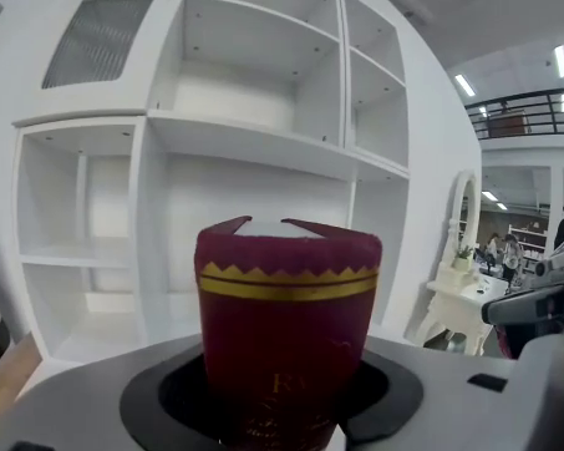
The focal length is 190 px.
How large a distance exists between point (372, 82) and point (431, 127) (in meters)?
0.756

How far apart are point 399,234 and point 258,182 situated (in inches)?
19.61

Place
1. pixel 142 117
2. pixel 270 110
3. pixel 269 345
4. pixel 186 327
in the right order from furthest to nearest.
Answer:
1. pixel 270 110
2. pixel 186 327
3. pixel 142 117
4. pixel 269 345

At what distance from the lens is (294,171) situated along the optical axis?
0.673 m

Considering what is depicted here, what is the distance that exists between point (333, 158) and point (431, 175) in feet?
3.039

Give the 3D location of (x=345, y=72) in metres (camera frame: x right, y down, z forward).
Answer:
(0.164, -0.389, 0.396)

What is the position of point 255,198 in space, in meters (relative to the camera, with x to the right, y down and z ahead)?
(-0.088, -0.092, 0.630)

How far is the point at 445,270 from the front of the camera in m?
1.049

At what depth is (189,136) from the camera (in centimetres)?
35.5

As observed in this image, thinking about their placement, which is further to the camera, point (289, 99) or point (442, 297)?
point (442, 297)

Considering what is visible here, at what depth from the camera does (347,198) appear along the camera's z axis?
0.784 metres

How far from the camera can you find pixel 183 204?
54.1 cm

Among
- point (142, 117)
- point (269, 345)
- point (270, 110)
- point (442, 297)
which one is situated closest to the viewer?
point (269, 345)

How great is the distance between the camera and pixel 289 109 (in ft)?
1.971

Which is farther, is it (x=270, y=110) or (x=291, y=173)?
(x=291, y=173)

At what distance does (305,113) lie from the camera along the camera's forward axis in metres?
0.540

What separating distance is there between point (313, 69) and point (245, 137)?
1.246 feet

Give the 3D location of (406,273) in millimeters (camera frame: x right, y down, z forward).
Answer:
(722, 269, 959)

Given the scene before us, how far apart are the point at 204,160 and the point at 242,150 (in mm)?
170

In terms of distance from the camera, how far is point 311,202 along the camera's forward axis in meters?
0.717

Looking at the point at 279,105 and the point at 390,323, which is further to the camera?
the point at 390,323

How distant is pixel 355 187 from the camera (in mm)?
777

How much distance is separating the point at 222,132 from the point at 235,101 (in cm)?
28.6
